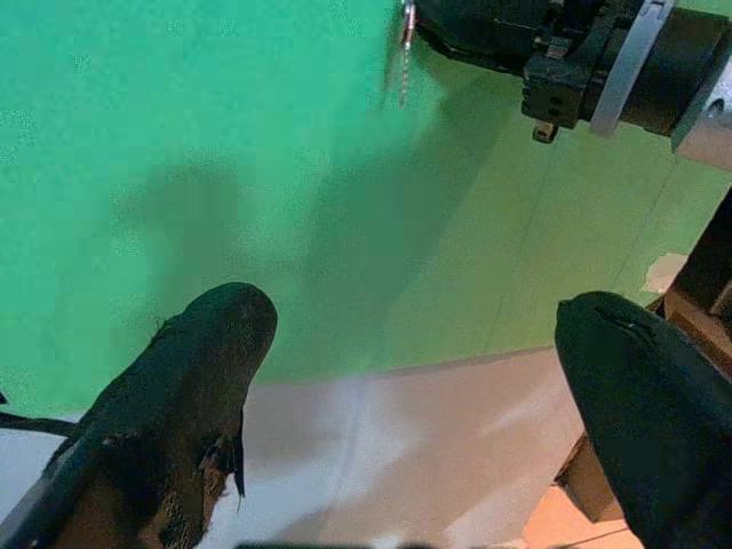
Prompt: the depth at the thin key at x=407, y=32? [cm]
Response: About 22.9 cm.

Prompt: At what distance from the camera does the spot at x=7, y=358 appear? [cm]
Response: About 27.0 cm.

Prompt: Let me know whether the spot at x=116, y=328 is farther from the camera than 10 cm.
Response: Yes.

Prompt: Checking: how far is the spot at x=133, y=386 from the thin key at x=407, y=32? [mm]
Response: About 218 mm.

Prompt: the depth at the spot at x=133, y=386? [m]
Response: About 0.065 m.

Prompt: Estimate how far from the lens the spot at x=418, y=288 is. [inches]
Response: About 13.4 in.

